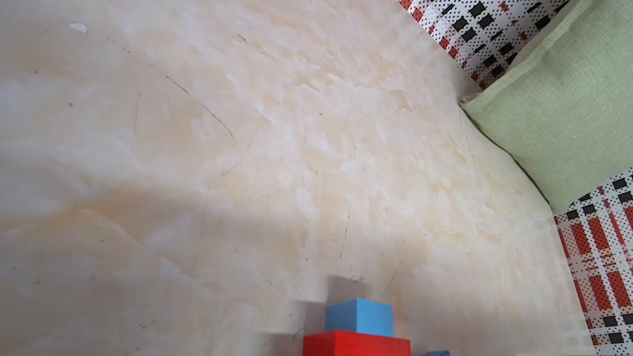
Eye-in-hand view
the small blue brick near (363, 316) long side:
4.4 centimetres.
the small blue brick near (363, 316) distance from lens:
18.9 centimetres.
